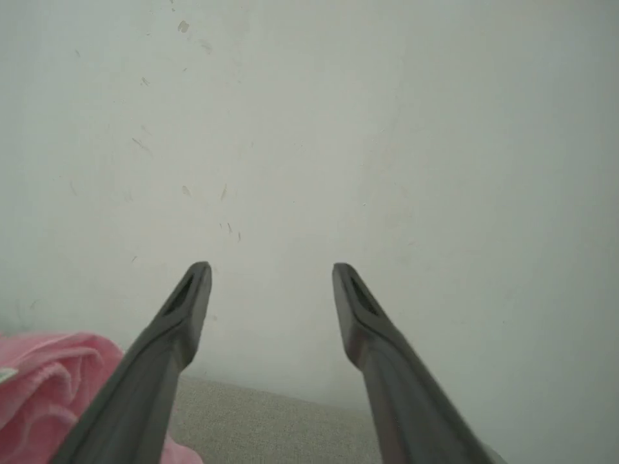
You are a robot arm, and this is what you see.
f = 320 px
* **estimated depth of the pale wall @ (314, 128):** 47.7cm
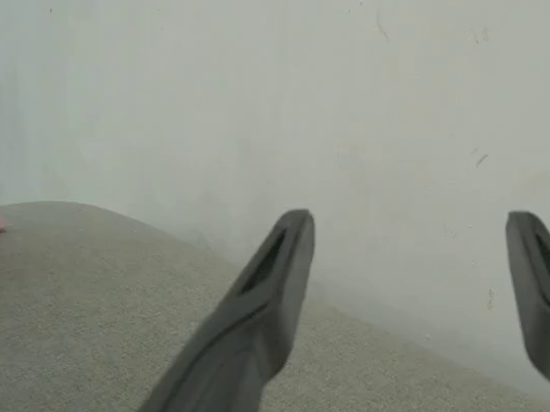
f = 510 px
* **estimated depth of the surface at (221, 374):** 8.1cm
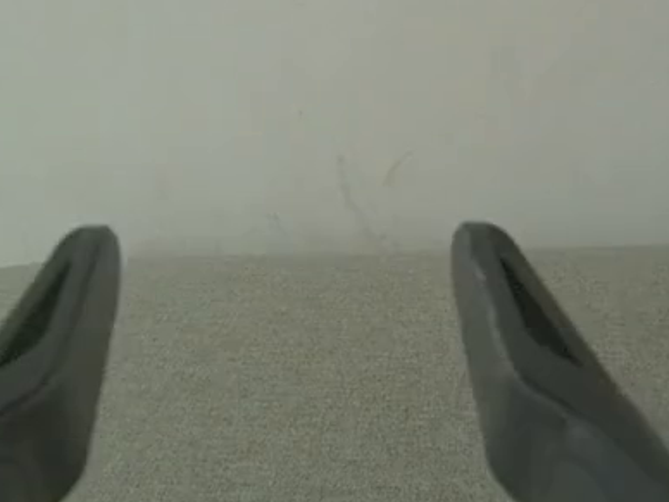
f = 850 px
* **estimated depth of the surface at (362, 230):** 62.5cm
